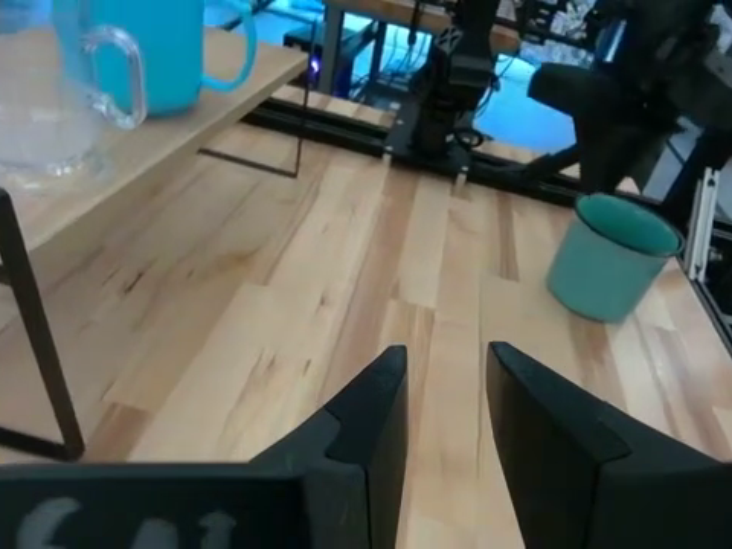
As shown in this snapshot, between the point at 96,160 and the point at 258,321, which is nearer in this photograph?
the point at 96,160

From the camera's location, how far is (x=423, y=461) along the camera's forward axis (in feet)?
1.101

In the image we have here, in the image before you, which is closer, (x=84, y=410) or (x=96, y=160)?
(x=96, y=160)

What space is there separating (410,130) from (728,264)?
1.653 ft

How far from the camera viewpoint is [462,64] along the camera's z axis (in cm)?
59.3

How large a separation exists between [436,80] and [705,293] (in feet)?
1.402

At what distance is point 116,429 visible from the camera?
0.318 meters

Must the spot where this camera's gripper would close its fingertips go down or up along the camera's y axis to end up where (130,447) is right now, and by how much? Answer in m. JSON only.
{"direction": "down", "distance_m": 0.086}

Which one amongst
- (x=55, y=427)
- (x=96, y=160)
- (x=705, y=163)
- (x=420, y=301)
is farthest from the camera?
(x=705, y=163)

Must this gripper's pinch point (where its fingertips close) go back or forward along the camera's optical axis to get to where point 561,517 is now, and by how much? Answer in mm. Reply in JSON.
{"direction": "back", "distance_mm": 41}

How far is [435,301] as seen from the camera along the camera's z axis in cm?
47.4

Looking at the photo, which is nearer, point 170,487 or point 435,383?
point 170,487

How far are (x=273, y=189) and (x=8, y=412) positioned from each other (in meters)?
0.342

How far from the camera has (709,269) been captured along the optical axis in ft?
2.257

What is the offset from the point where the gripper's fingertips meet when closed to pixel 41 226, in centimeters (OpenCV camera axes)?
(-16.3, -4.2, 12.2)

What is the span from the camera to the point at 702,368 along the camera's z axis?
46.5cm

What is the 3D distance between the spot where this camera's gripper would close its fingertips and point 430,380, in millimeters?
296

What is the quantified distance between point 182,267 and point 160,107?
15.7cm

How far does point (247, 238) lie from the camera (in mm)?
501

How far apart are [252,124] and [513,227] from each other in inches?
15.30

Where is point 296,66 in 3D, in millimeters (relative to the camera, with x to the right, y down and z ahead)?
(-67, -205, 493)

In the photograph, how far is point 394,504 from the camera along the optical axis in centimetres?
8.0

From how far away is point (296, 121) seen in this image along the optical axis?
0.713m

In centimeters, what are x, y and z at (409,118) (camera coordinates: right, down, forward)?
(6.8, -24.0, 75.9)

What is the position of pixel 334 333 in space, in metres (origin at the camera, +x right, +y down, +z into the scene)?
(-0.025, 0.049, 0.418)

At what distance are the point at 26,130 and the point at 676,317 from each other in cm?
59.1

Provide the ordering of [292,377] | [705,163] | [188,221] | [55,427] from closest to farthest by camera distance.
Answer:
[55,427] < [292,377] < [188,221] < [705,163]
